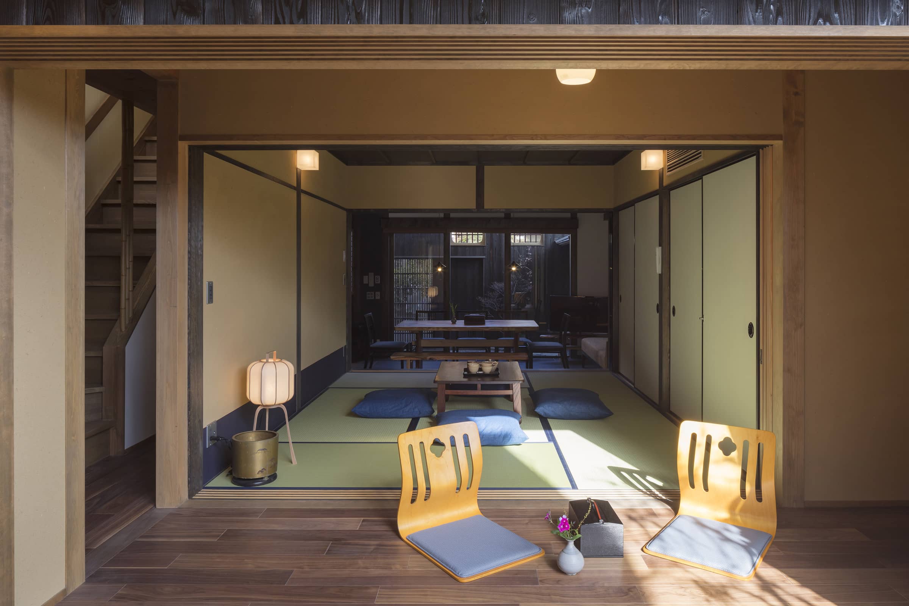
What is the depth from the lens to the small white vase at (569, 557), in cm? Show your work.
Opposite edges: (570, 540), (570, 574)
True span across the line of sight ≈ 14.1 cm
Span in the image = 574 - 540 = 34 px
Focal length ≈ 560 px
Depth = focal length · true span / span in the image = 560 · 14.1 / 34 = 232.2 cm
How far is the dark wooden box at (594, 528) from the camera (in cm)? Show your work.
Opposite edges: (588, 498), (588, 557)
True span across the line of sight ≈ 26.2 cm
Span in the image = 557 - 498 = 59 px
Depth = focal length · true span / span in the image = 560 · 26.2 / 59 = 248.7 cm
